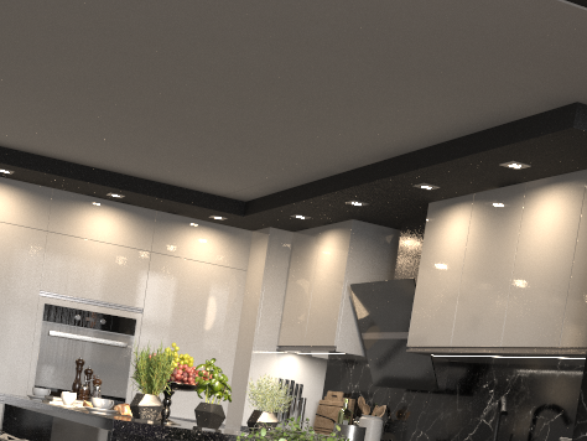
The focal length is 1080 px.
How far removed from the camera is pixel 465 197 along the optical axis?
5998 mm

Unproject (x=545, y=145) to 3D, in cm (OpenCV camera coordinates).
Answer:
(106, -29, 489)

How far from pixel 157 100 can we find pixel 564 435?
2.58 meters

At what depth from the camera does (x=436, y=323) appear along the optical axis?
5956 mm

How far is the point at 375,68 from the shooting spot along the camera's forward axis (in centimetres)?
453

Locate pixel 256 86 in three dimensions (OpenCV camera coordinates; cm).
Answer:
(-16, -56, 496)

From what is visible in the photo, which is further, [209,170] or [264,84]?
[209,170]

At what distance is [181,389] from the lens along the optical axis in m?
4.81

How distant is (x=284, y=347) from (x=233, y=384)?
1.63 ft

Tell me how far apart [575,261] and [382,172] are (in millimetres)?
1249

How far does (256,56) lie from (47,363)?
11.4ft

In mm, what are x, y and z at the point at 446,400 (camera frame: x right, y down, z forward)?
(912, 1050, 6433)

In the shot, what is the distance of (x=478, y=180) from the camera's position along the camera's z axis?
18.5ft

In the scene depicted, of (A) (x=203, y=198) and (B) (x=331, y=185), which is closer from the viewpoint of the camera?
(B) (x=331, y=185)

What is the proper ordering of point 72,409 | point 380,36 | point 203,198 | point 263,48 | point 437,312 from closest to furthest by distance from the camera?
point 380,36, point 263,48, point 72,409, point 437,312, point 203,198

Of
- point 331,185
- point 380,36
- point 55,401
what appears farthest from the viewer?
point 331,185

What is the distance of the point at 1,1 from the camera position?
4.35m

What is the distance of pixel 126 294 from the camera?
7.59m

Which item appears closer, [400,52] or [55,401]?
[400,52]

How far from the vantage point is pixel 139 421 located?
14.4 feet

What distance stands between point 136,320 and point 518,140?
3.52 m

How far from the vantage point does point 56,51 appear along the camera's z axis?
4856mm

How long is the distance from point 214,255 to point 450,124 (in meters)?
3.10
